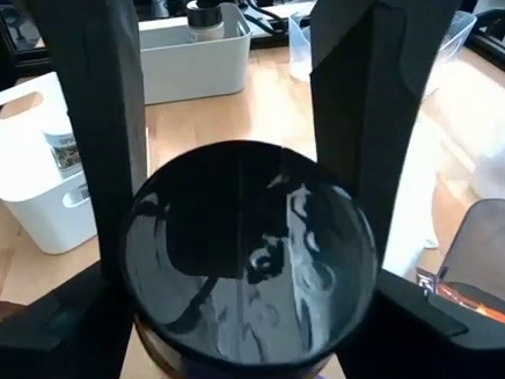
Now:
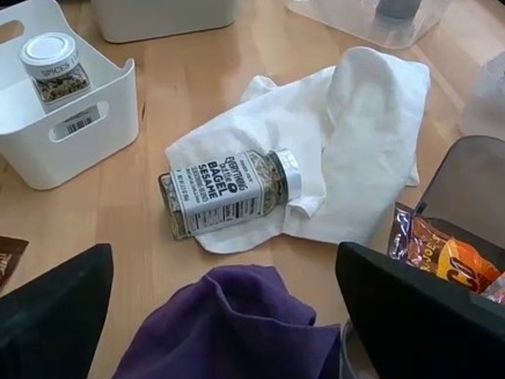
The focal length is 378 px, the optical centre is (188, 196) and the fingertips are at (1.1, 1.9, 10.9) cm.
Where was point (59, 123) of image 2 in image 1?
[74, 189]
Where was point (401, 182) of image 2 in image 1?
[420, 244]
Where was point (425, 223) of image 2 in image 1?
[450, 289]
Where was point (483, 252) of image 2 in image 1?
out of view
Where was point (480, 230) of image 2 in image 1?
out of view
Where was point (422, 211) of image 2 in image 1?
[444, 275]
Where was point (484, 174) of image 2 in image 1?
out of view
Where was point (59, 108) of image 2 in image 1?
[75, 174]
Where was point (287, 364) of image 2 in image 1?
out of view
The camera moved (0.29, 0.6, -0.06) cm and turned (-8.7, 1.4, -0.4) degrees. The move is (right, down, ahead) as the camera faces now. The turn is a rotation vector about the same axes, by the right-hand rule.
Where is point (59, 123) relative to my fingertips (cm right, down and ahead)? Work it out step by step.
In image 1: (74, 189)
Lens distortion: small
With the camera's turn undone = (74, 189) rotated by (8.7, -1.4, 0.4) degrees = (62, 130)
Parallax in y = 130 - 123 = 7 px, too small to triangulate
Depth by eye ≈ 31.4 cm
Right of the camera = (x - centre x) · depth / focal length = (59 - 188) · 31.4 / 378 = -10.7 cm
Down from the camera = (y - centre y) · depth / focal length = (123 - 196) · 31.4 / 378 = -6.1 cm
Offset = (right, down, depth) - fingertips = (-10.7, -6.1, 31.4) - (1.1, 1.9, 10.9) = (-11.8, -8.0, 20.5) cm
Would closing now pinch that exact spot? no
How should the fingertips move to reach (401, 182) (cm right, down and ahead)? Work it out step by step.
In image 1: (420, 244)
Lens distortion: small
With the camera's turn undone = (420, 244) rotated by (8.7, -1.4, 0.4) degrees = (406, 188)
Parallax in y = 188 - 182 = 6 px, too small to triangulate
Depth by eye ≈ 27.9 cm
Right of the camera ≈ 15.9 cm
Down from the camera ≈ -1.1 cm
Offset = (right, down, depth) - fingertips = (15.9, -1.1, 27.9) - (1.1, 1.9, 10.9) = (14.8, -3.0, 17.0) cm
Would closing now pinch that exact spot? no
